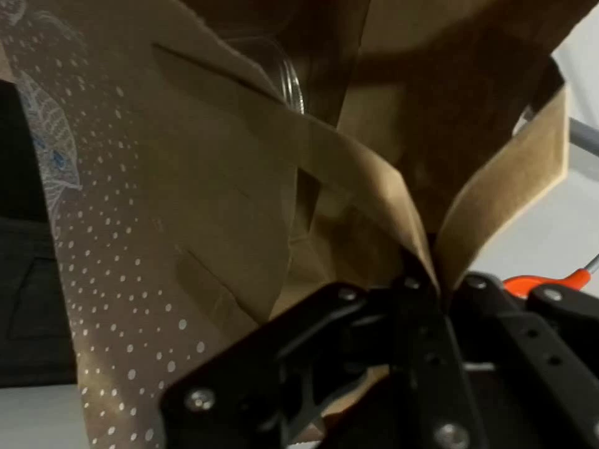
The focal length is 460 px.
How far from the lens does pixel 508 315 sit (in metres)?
0.10

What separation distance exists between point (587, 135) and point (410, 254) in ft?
1.69

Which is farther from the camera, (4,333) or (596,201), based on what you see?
(4,333)

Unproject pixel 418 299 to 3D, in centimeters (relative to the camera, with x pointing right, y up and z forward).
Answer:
(3.1, -2.0, 11.6)

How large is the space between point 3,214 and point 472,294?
0.99 m

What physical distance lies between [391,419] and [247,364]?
32mm

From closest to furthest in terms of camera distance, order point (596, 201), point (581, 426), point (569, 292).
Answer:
point (581, 426)
point (569, 292)
point (596, 201)

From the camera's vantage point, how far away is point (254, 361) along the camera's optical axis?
9.7 centimetres

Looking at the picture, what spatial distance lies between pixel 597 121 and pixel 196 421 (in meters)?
0.77

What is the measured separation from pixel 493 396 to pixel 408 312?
2.7 cm

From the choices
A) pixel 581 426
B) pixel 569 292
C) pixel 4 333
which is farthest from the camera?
pixel 4 333

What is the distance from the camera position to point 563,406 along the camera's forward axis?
71 millimetres

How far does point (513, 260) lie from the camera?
72.6 centimetres

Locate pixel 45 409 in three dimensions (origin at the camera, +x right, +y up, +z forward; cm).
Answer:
(-57.3, -42.1, 109.6)

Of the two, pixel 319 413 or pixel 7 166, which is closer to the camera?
pixel 319 413

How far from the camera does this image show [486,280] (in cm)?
12.5

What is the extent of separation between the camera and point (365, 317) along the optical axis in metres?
0.12

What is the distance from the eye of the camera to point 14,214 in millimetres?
934

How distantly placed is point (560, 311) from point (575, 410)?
46 millimetres

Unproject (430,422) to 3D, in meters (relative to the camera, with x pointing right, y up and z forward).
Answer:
(0.020, -0.031, 0.069)

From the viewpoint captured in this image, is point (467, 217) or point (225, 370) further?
point (467, 217)

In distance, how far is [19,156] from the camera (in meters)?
1.13

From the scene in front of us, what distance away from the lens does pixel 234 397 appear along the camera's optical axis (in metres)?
0.09
